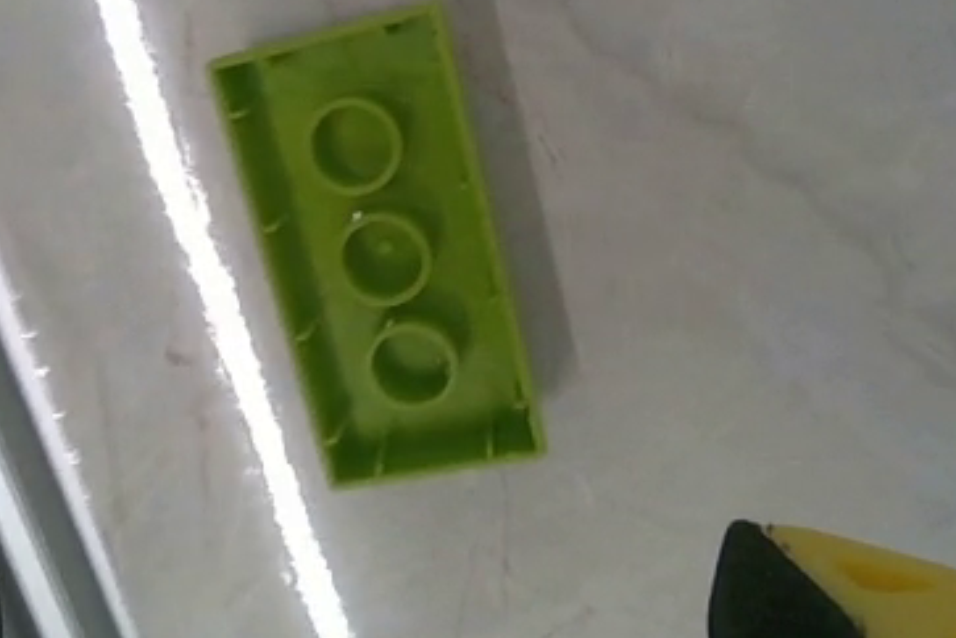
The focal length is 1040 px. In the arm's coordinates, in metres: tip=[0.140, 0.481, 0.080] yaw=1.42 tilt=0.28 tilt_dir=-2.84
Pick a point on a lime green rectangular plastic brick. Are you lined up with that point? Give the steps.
Lime green rectangular plastic brick: at (343, 117)
Where the gripper would land: (396, 363)
Offset right in the picture: about -0.007 m
Offset up in the picture: about 0.035 m
Picture right, in the arm's axes = (cos(yaw), sin(yaw)) = (cos(1.42), sin(1.42)) = (0.150, 0.989)
Picture up, in the arm's axes = (-sin(yaw), cos(yaw)) = (-0.989, 0.150)
Move = offset right * picture right + offset up * picture up = -0.007 * (0.150, 0.989) + 0.035 * (-0.989, 0.150) = (-0.036, -0.002) m
Goal = tip + move = (0.140, 0.481) + (-0.036, -0.002) = (0.104, 0.479) m
Length of the move = sqrt((-0.036)^2 + (-0.002)^2) = 0.036 m
Lined up (within 0.02 m)? 0.036 >= 0.02, so no
